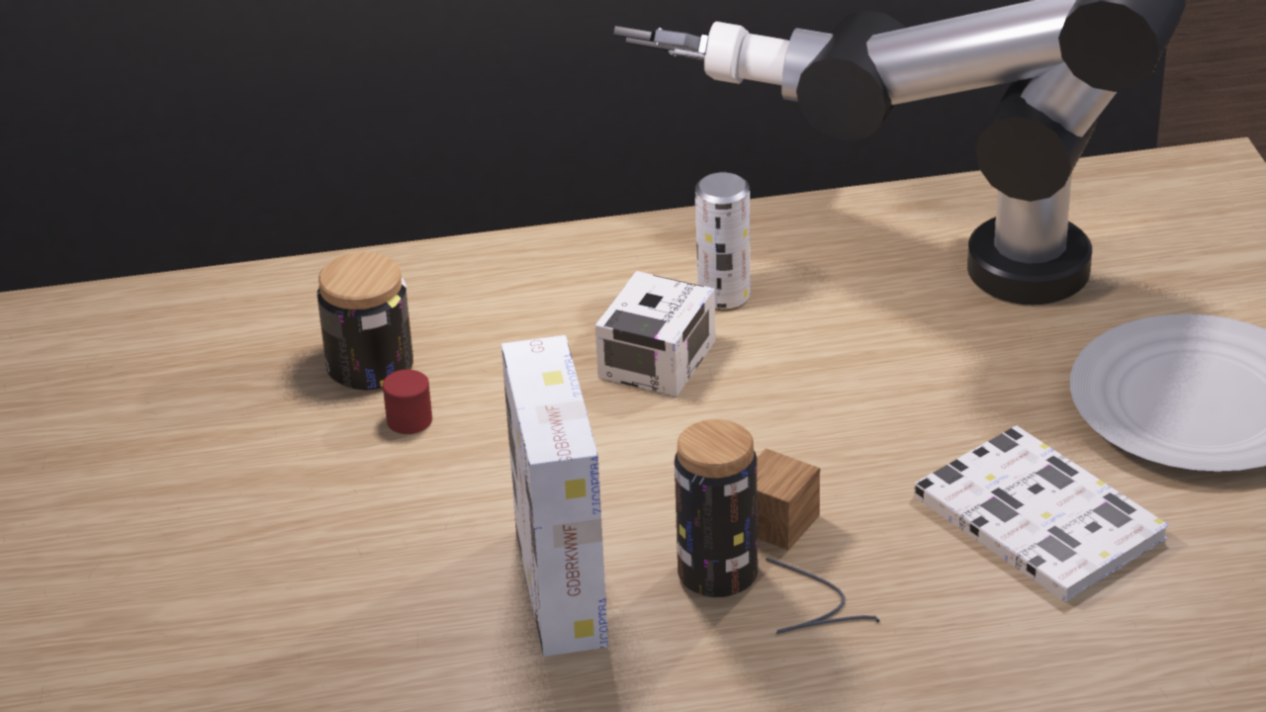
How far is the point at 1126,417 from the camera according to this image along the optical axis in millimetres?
2450

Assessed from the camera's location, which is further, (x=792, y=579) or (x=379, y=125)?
(x=379, y=125)

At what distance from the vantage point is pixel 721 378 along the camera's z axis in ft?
8.306

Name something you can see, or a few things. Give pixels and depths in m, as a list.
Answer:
- cylinder [407, 401]: 2.454 m

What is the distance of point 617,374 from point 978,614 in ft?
1.521

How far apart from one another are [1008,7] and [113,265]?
1115 mm

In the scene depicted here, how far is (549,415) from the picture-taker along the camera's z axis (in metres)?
2.150

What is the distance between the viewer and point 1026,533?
90.87 inches

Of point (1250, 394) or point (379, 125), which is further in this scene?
point (379, 125)

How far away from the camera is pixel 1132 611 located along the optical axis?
88.40 inches

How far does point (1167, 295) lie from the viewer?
8.587 ft

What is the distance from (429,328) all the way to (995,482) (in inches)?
23.69

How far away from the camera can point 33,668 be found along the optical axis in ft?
7.330

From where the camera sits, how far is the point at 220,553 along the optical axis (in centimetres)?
234.8

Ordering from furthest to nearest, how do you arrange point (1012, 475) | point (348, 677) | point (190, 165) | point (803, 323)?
point (190, 165), point (803, 323), point (1012, 475), point (348, 677)

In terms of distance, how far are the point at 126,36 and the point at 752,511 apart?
1.027m

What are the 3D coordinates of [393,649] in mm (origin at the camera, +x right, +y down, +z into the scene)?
(-205, 251, 2239)

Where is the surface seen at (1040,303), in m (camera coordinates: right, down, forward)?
(0.406, -0.053, 2.606)
